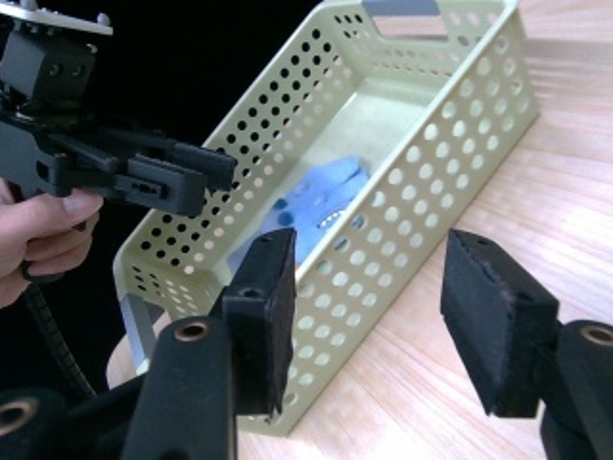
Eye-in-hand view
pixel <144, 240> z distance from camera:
37 cm.
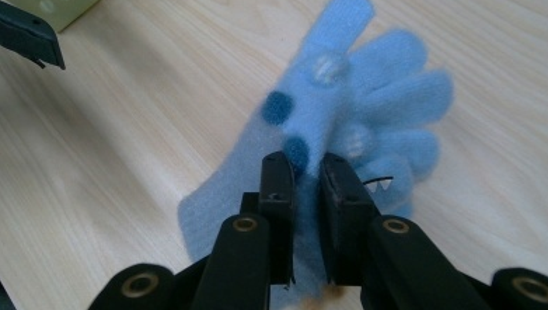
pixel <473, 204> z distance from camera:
16 cm.
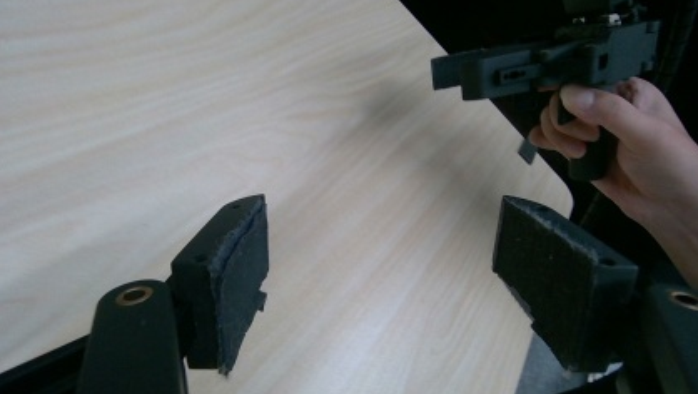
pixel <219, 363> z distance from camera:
7 cm.
